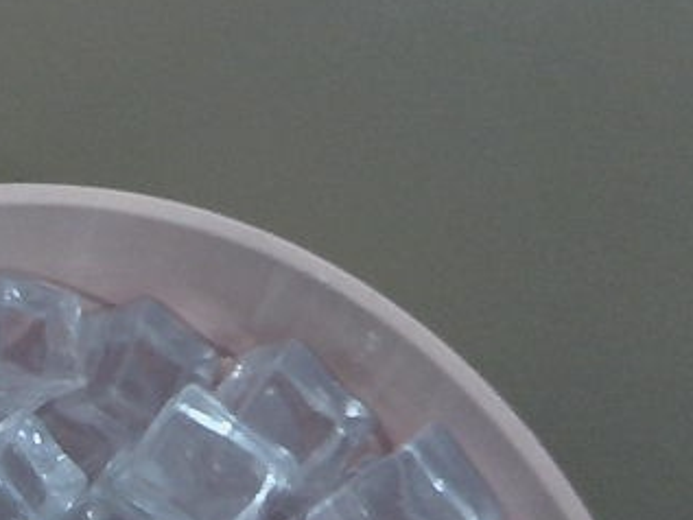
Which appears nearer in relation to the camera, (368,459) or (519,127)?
(368,459)

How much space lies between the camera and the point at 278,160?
0.883 feet

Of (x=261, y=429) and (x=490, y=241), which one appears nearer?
(x=261, y=429)

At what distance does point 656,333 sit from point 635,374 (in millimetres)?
13

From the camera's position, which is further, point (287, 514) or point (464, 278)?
point (464, 278)

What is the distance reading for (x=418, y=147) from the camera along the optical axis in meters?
0.274

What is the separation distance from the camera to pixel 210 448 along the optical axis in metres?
0.187

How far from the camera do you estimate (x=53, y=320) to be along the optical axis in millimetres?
193

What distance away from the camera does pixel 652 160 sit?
0.282 m

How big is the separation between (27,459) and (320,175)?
114mm

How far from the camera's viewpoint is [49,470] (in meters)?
0.188

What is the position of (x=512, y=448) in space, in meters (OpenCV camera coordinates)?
(0.026, 0.030, 0.170)

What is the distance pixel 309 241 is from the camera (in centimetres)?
26.7

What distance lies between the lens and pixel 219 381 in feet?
0.640

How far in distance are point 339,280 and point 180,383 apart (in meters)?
0.045

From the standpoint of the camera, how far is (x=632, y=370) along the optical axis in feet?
0.890

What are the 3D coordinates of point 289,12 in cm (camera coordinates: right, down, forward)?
(-1.6, -6.9, 27.7)

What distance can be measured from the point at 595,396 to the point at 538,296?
2.9 cm

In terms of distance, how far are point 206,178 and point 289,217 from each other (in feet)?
0.080

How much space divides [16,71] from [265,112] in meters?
0.068

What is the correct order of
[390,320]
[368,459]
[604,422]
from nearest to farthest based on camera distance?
[390,320] → [368,459] → [604,422]

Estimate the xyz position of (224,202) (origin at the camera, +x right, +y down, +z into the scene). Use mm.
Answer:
(-32, -15, 266)

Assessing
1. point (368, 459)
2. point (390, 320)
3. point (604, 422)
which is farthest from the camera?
point (604, 422)
